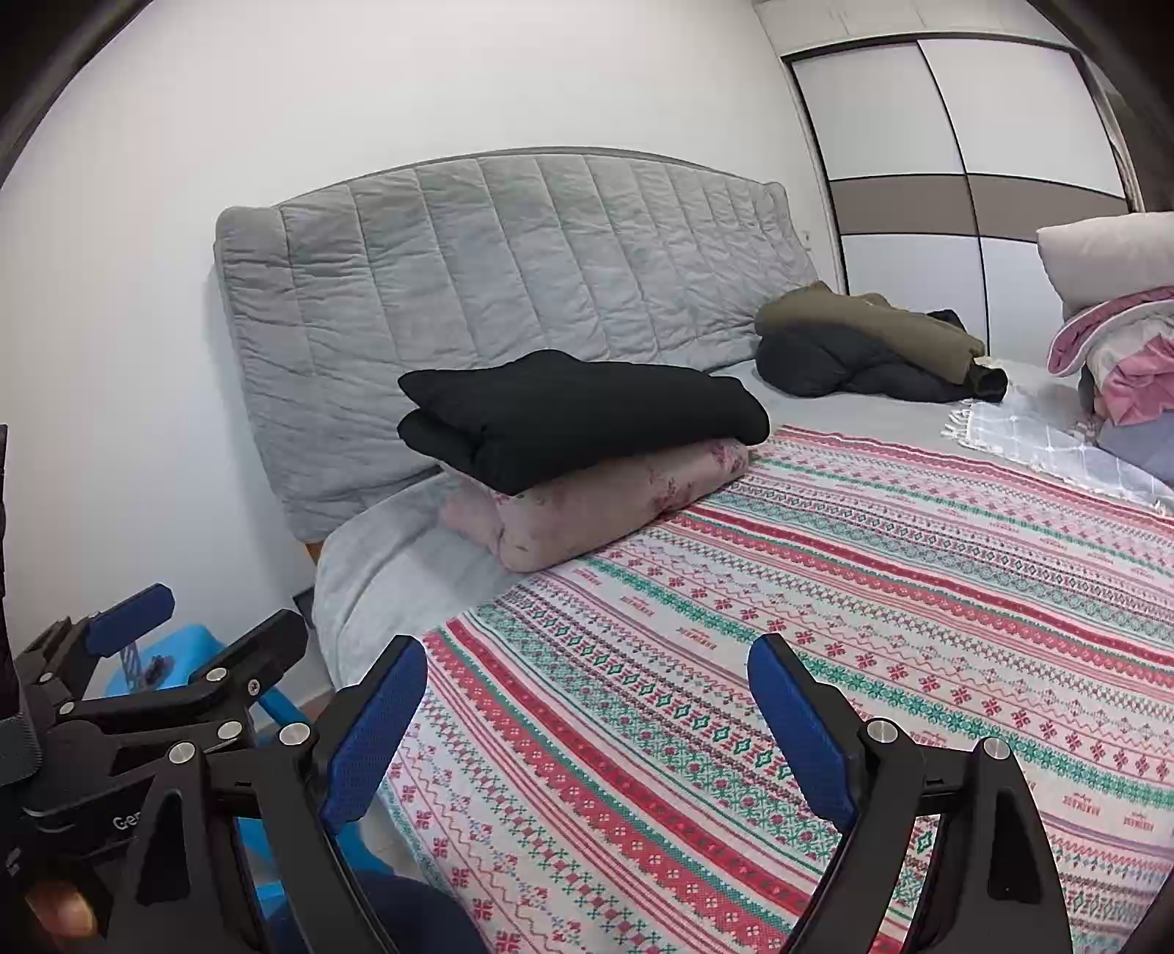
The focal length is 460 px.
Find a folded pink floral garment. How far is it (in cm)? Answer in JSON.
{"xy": [588, 500], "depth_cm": 47.0}
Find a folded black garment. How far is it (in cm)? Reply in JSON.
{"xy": [580, 415], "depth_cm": 41.2}
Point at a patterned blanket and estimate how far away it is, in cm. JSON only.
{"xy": [844, 624], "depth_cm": 32.7}
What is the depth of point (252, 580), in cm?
71.8
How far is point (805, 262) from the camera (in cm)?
129.1
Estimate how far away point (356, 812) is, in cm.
6.2
